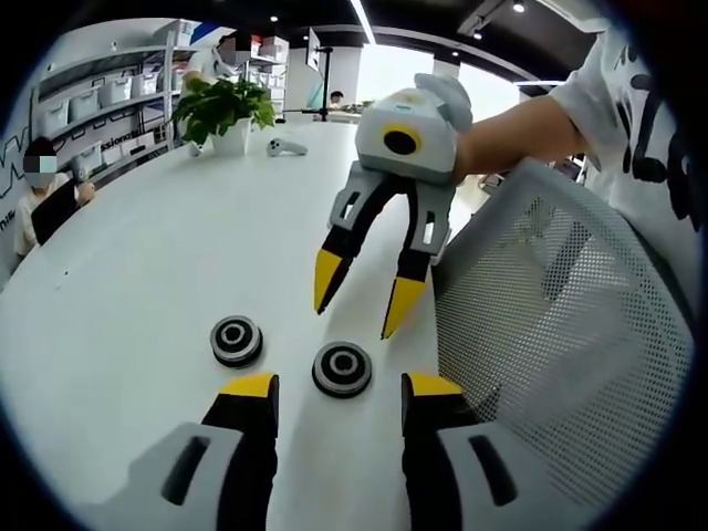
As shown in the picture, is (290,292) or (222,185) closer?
(290,292)

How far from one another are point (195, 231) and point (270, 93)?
13.339 feet

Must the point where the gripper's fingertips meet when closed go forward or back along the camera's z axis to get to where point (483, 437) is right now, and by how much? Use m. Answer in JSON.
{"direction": "back", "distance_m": 0.066}

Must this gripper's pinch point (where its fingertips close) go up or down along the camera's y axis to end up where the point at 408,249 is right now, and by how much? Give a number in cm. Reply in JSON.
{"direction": "up", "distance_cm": 7.3}

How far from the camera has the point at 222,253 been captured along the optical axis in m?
0.26

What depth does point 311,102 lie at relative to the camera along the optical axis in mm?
1583

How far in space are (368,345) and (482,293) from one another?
13.0 centimetres

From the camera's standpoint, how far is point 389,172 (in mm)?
177

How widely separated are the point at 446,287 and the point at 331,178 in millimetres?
354

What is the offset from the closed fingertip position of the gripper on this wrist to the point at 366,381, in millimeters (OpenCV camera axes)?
(8, 21, 37)

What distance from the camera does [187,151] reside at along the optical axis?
0.78 meters

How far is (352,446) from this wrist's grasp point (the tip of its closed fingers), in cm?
6.3

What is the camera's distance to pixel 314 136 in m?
0.93

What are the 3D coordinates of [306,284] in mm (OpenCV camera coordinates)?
(-44, 16, 239)

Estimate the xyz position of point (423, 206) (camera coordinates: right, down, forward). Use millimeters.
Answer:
(56, -48, 169)

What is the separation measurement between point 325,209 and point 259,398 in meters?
0.33

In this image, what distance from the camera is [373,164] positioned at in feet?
0.57

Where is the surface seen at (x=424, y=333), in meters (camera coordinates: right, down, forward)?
(0.070, 0.060, 0.207)

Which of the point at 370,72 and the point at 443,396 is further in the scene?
the point at 370,72

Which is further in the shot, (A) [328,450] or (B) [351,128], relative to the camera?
(B) [351,128]

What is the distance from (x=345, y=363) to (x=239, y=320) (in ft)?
0.30

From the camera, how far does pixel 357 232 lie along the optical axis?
192 mm

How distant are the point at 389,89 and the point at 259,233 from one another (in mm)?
5191

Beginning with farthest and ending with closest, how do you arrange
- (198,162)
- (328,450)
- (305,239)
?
(198,162) > (305,239) > (328,450)

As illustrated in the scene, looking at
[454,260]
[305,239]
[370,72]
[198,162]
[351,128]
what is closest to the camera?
[454,260]

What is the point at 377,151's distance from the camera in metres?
0.15

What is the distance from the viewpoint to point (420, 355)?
18.9 cm
